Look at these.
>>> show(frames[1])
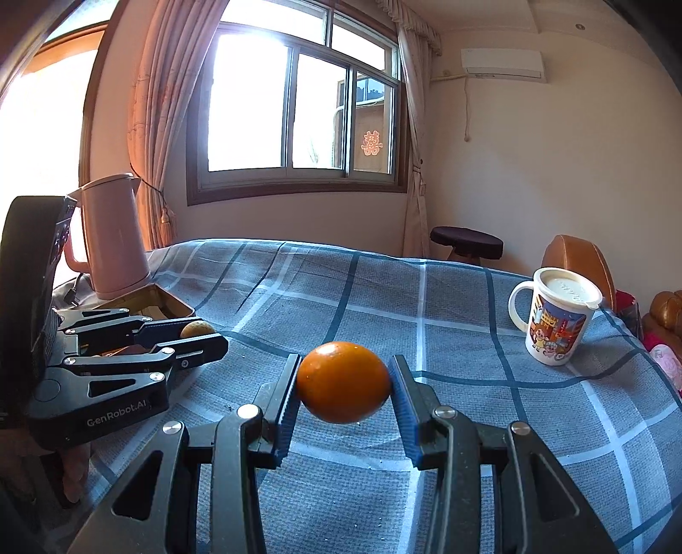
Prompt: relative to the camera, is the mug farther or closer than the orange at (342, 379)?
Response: Farther.

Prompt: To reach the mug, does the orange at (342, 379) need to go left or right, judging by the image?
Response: Right.

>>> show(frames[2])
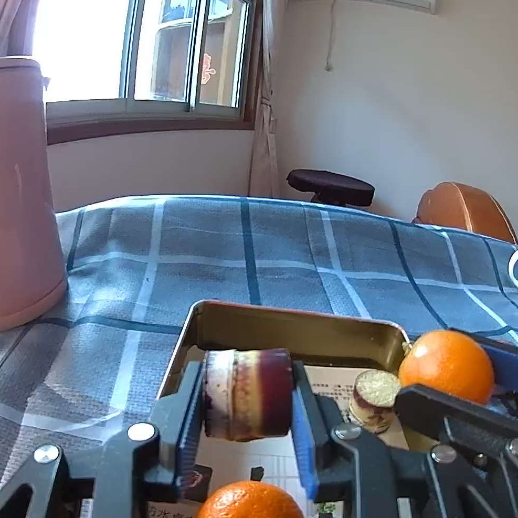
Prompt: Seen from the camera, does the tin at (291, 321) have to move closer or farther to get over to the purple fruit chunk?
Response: Closer.

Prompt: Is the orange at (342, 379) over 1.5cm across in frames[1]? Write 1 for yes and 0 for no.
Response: 1

